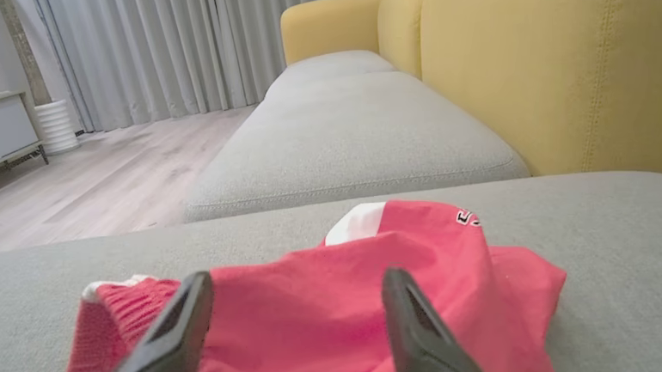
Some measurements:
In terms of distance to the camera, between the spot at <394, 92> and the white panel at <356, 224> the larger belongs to the spot at <394, 92>.
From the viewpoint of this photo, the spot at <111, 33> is 142 inches away.
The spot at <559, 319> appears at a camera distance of 10 inches.
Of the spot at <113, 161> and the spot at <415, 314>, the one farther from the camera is the spot at <113, 161>.
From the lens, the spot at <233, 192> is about 26 inches away.
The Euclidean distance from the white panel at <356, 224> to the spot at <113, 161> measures 106 inches.
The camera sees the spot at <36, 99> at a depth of 120 inches.
